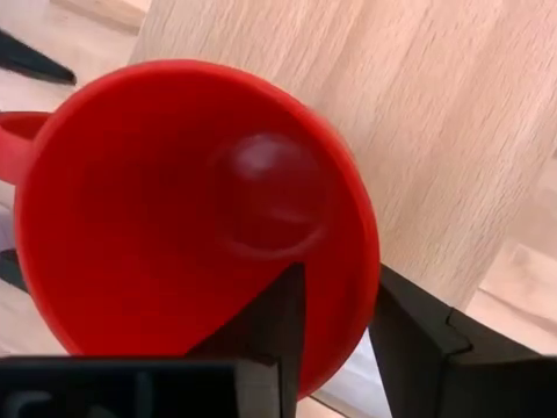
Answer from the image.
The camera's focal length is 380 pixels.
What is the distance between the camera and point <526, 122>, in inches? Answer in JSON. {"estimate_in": 5.9}
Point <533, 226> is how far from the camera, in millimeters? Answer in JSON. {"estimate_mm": 281}
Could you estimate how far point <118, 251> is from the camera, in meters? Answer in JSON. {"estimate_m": 0.122}
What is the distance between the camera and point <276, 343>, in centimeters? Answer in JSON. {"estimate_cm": 6.3}
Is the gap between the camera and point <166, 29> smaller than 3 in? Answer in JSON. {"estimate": false}
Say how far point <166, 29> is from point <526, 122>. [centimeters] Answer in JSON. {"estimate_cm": 17.0}
